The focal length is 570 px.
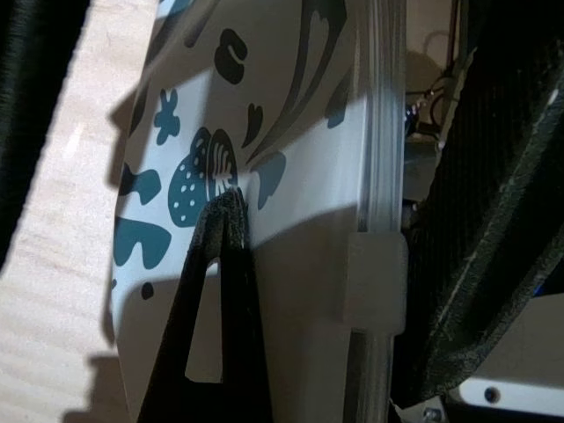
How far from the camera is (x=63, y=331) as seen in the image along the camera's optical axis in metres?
0.245

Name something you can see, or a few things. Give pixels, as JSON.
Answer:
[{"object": "zip slider", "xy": [377, 279]}]

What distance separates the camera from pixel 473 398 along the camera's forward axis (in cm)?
42.7

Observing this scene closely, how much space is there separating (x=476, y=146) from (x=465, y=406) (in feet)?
1.326

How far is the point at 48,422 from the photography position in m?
0.235

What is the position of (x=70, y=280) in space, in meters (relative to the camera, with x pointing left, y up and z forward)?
(0.097, -0.032, 0.251)

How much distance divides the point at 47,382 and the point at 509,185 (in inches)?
8.88

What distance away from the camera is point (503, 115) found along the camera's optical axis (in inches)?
2.95

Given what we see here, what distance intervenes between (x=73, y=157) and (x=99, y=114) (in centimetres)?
2.5

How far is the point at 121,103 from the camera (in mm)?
276

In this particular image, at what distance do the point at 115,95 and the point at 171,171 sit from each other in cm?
14.7

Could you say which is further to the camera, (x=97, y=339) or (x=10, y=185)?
(x=97, y=339)

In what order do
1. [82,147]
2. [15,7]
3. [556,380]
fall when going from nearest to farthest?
1. [15,7]
2. [82,147]
3. [556,380]

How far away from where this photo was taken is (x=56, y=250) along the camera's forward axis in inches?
9.95

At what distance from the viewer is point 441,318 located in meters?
0.074

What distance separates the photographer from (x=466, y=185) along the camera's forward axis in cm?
7.6

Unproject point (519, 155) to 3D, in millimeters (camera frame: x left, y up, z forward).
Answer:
(-28, 7, 72)

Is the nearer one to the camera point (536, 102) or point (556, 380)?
point (536, 102)
